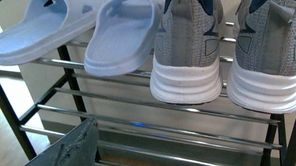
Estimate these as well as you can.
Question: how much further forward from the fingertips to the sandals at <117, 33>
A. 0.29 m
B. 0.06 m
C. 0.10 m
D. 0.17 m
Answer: A

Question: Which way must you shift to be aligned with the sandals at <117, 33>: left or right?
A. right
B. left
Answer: B

